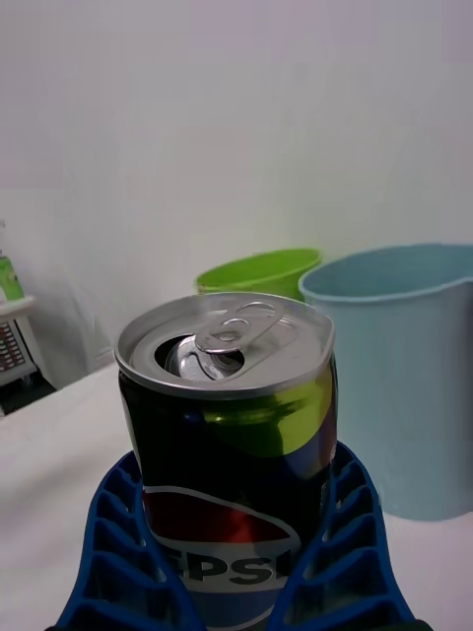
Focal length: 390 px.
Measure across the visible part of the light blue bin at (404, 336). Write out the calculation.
True size: about 26.2 cm
Edge pixels: (386, 248), (386, 511)
Size in pixels = 511 - 248 = 263 px
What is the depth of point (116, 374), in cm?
86.7
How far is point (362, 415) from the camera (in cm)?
33.9
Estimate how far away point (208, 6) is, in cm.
49.5
